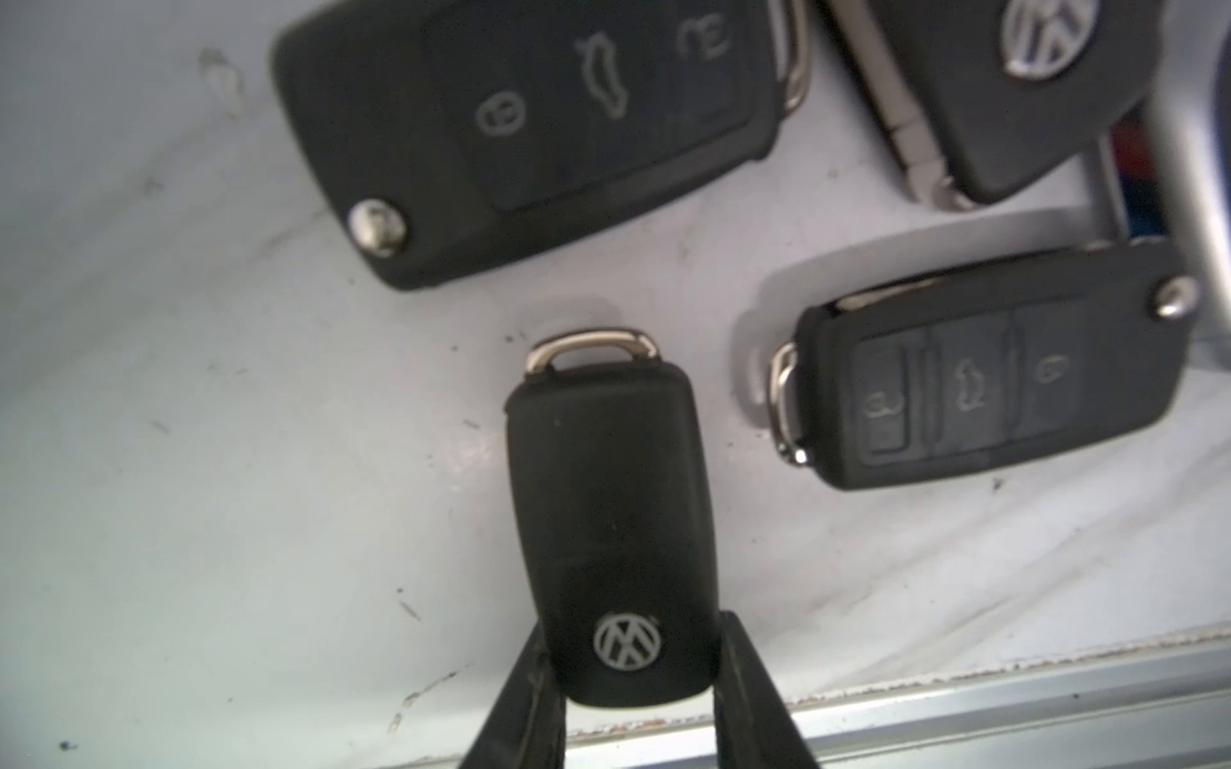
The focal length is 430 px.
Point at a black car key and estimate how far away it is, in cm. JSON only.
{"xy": [985, 366], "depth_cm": 6.7}
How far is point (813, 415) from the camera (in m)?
0.072
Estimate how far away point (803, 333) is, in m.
0.070
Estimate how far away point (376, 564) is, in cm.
8.6
